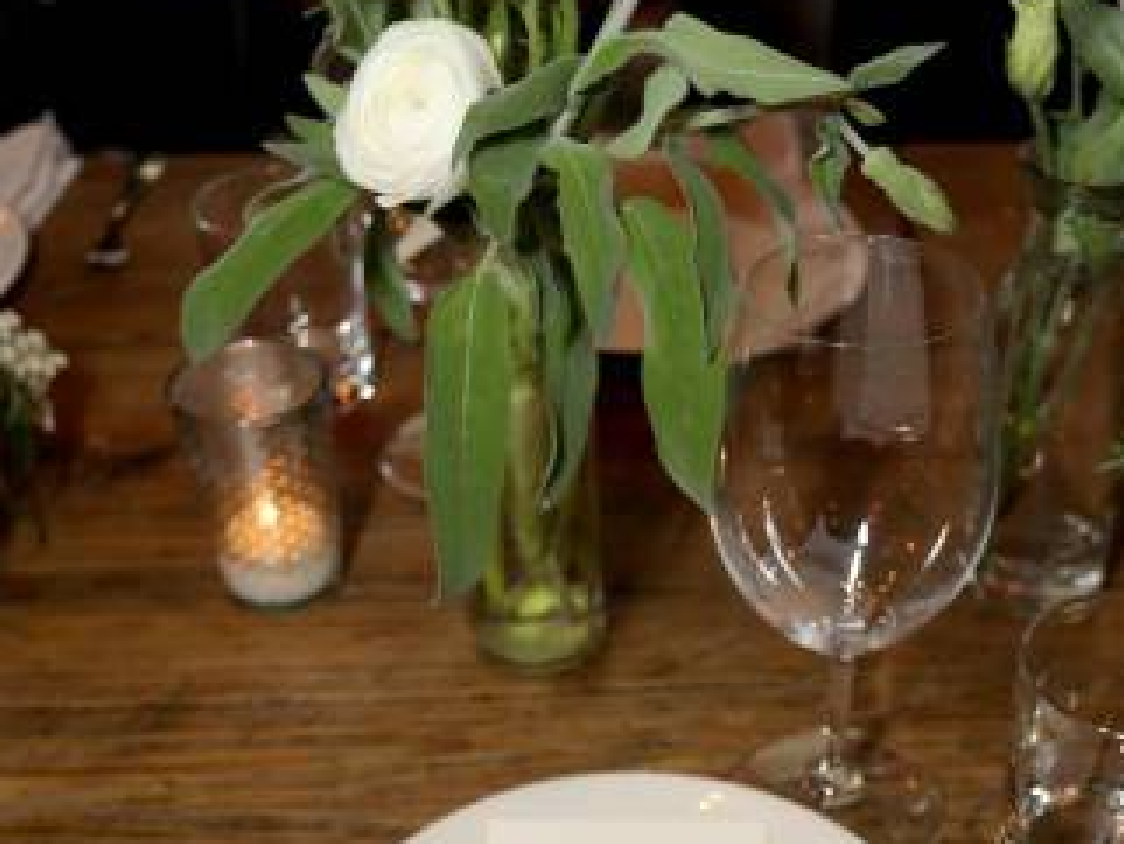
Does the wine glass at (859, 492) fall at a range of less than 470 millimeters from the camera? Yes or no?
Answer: No
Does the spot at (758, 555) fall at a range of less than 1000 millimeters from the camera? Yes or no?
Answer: Yes
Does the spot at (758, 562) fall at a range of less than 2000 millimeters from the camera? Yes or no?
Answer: Yes
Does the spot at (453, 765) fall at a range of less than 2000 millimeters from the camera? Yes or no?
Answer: Yes
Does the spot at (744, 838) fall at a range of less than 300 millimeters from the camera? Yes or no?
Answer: No
